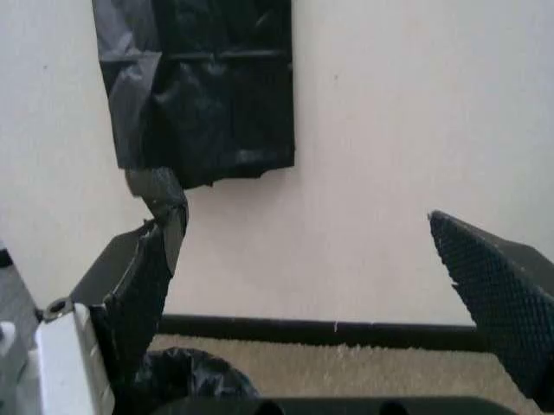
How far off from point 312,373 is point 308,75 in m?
0.46

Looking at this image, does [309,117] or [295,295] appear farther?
[295,295]

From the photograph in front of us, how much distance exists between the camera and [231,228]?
56.1cm

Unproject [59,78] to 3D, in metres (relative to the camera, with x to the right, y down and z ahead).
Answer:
(-0.377, -0.173, 0.486)

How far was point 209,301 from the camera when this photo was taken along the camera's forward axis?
0.65 metres

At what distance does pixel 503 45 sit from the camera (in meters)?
0.38

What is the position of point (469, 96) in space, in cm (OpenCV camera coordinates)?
(28.3, -12.4, 40.6)

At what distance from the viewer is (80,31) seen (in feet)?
1.47

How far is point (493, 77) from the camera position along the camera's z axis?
0.39m

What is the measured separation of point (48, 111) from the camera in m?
0.52

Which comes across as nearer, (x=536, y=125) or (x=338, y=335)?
(x=536, y=125)

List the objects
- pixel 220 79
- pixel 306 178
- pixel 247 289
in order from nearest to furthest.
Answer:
1. pixel 220 79
2. pixel 306 178
3. pixel 247 289

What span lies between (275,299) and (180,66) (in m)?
0.40

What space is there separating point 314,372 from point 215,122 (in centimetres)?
44.5

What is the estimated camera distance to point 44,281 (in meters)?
0.70

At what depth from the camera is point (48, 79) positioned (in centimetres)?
48.9

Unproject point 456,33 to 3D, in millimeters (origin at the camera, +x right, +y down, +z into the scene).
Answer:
(246, -180, 378)

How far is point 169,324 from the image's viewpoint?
694 mm

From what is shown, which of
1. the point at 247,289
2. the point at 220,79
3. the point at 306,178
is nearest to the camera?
the point at 220,79

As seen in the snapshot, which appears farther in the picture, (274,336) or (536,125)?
(274,336)

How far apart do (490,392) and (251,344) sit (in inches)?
19.22

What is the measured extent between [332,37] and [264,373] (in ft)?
1.68

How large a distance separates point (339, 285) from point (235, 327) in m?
0.26
